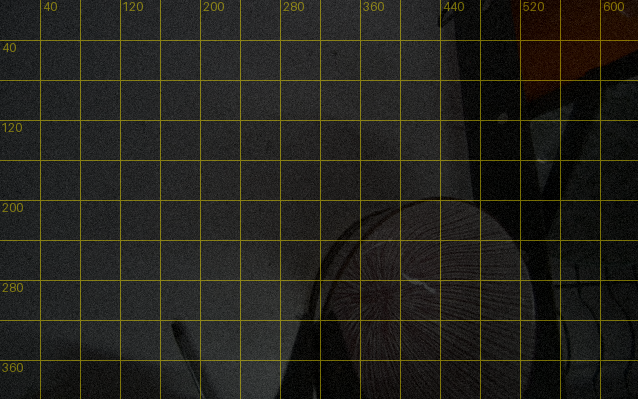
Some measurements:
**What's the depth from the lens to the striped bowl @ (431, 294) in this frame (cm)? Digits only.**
13.8

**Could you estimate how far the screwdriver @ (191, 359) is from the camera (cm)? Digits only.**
16.1

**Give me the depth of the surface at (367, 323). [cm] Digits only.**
13.4

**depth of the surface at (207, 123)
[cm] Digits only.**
18.7

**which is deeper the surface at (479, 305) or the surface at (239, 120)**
surface at (239, 120)

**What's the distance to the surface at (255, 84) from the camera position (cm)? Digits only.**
20.0

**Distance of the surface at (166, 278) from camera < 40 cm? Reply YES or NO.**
YES

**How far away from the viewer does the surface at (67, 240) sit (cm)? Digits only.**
15.9

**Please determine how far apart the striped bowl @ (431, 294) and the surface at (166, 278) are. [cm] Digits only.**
18.4

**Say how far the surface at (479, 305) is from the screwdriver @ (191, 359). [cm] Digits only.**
19.1

